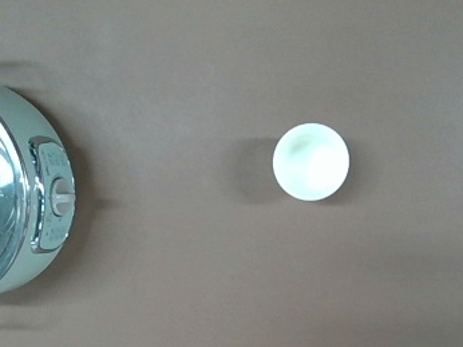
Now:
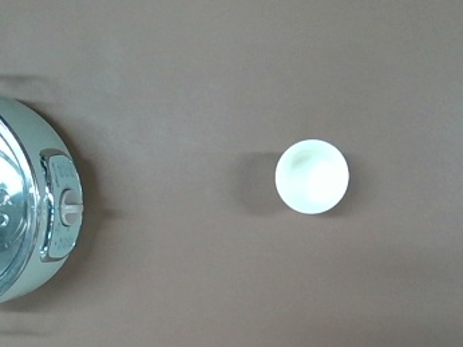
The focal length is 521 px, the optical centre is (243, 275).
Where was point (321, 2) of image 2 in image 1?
out of view
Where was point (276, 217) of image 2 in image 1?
[275, 205]
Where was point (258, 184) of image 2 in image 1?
[256, 170]
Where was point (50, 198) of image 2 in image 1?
[40, 188]
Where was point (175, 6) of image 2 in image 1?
out of view
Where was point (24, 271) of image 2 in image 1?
[15, 263]
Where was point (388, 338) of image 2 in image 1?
[391, 328]
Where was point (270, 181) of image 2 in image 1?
[269, 167]
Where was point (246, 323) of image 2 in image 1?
[245, 314]
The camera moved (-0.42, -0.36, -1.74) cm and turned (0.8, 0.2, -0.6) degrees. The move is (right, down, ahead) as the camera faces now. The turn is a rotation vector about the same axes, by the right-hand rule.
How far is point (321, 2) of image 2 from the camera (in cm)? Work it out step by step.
Same point in image 1: out of view, so can't triangulate
Depth by eye ≈ 59.3 cm
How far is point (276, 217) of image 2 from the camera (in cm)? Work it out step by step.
Same point in image 1: (275, 205)
Lens distortion: small
With the camera's turn undone = (275, 205) rotated by (-0.8, -0.2, 0.6) degrees = (274, 213)
Disparity in y = 213 - 217 = -4 px, too small to triangulate
Depth by eye ≈ 63.7 cm
